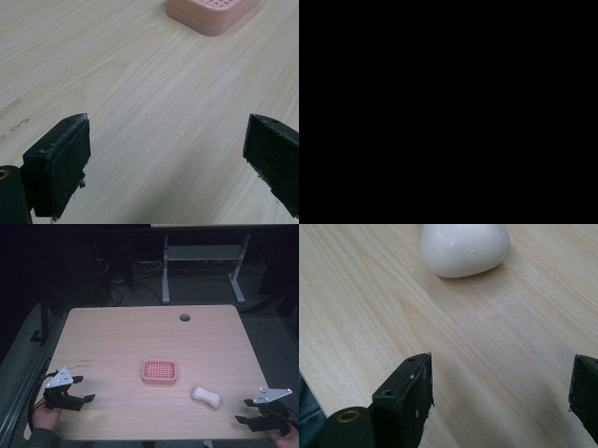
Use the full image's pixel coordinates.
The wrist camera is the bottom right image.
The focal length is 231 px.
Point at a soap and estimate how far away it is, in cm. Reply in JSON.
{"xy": [464, 245], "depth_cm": 12.2}
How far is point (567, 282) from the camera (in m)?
0.144
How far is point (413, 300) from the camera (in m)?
0.142
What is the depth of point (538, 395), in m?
0.122
